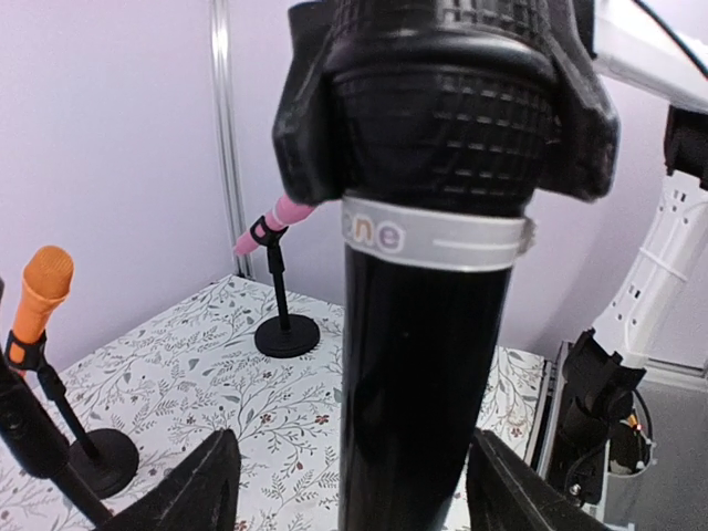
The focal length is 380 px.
farther from lens, the black microphone at [426, 376] or point [667, 270]: point [667, 270]
point [298, 349] depth from viewpoint: 59 cm
viewer distance to point [451, 337]: 7 cm
measured distance point [315, 82] to point [83, 233]: 68 cm
viewer distance to point [83, 233]: 56 cm
